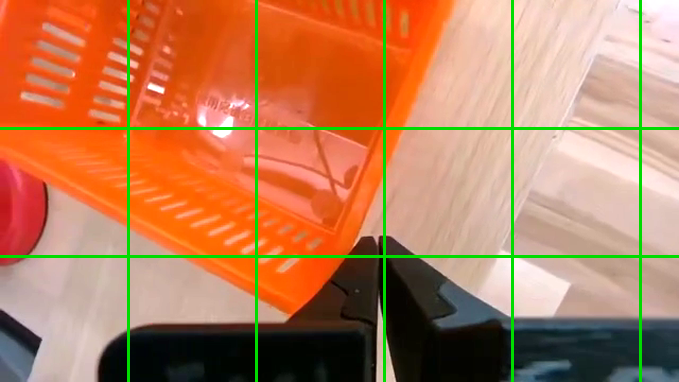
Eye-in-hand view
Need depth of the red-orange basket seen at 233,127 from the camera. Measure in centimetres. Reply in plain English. It's roughly 17.4 cm from the lens.
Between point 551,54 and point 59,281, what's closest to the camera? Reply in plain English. Point 551,54 is the nearer one.
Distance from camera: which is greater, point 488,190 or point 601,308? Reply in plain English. I think point 601,308.
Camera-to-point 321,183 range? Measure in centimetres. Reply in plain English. Point 321,183 sits about 16.3 cm away.
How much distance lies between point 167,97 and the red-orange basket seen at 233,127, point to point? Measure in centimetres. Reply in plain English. About 4.3 cm.
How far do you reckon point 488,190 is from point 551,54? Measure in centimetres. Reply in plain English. Estimated: 6.0 cm.
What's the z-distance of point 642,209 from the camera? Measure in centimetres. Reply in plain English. 25.5 cm or so.
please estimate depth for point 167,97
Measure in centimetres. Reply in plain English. About 18.2 cm from the camera.
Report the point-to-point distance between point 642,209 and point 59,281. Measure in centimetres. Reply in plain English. That's roughly 56.2 cm.
